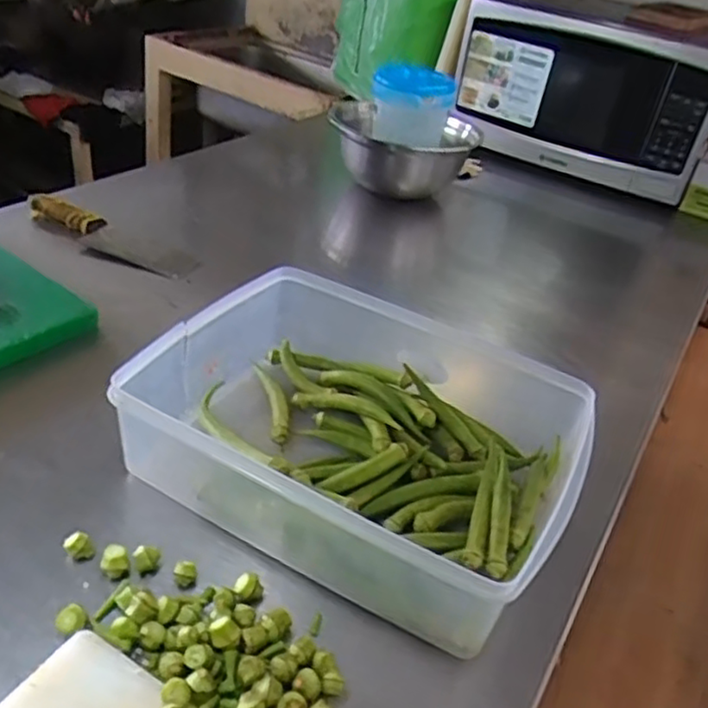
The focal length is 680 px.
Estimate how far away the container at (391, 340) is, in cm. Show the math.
Edge pixels: (150, 342), (550, 555)
True span ~ 41.5 cm
Span in the image = sqrt((550 - 150)**2 + (555 - 342)**2) = 453 px
Depth = focal length * true span / span in the image = 680 * 41.5 / 453 = 62.3 cm
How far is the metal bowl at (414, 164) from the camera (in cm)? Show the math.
Edge pixels: (327, 114), (481, 142)
True span ~ 28.4 cm
Span in the image = sqrt((481 - 327)**2 + (142 - 114)**2) = 157 px
Depth = focal length * true span / span in the image = 680 * 28.4 / 157 = 123.0 cm
